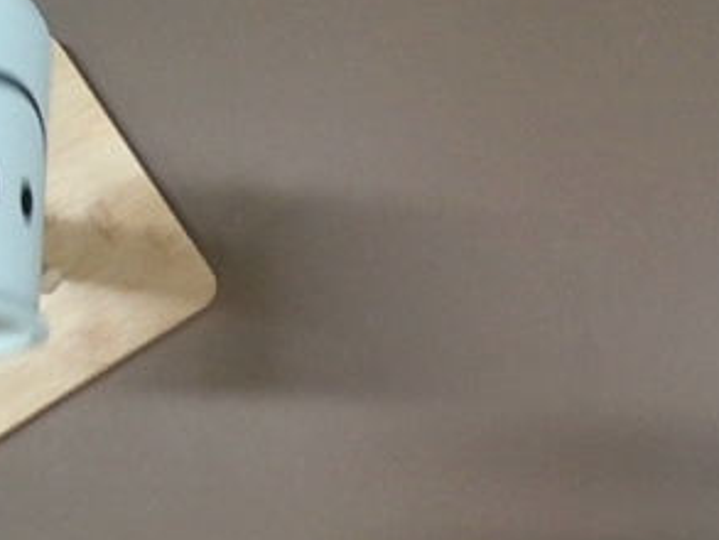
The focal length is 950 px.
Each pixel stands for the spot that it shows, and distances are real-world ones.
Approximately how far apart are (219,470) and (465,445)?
12.5 centimetres

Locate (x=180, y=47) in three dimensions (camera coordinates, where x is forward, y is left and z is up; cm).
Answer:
(51.6, 9.0, 11.4)

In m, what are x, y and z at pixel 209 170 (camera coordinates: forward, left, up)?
(0.509, 0.074, 0.050)

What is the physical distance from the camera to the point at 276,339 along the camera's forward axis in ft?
1.633

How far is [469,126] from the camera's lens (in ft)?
1.664

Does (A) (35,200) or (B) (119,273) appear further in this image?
(B) (119,273)

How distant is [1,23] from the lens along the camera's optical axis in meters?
0.248

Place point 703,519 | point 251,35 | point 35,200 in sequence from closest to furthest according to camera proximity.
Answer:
1. point 35,200
2. point 703,519
3. point 251,35

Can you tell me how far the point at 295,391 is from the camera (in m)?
0.495

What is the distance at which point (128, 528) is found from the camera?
1.608 feet

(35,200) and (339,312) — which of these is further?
(339,312)

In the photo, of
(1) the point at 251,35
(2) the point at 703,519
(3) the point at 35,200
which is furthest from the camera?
(1) the point at 251,35

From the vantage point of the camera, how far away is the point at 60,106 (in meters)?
0.505

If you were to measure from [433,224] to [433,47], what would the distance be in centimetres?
9.5

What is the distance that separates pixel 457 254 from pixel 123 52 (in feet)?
0.653

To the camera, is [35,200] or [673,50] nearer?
[35,200]

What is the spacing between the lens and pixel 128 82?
0.515m

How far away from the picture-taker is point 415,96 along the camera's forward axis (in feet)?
1.673

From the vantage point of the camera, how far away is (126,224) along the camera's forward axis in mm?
498

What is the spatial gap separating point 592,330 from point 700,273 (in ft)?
0.221

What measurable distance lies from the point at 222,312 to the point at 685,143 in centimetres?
26.2

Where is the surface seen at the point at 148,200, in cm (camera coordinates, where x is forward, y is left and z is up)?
(49.9, 10.3, 3.4)

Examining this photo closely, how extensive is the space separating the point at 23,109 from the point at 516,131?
305 millimetres
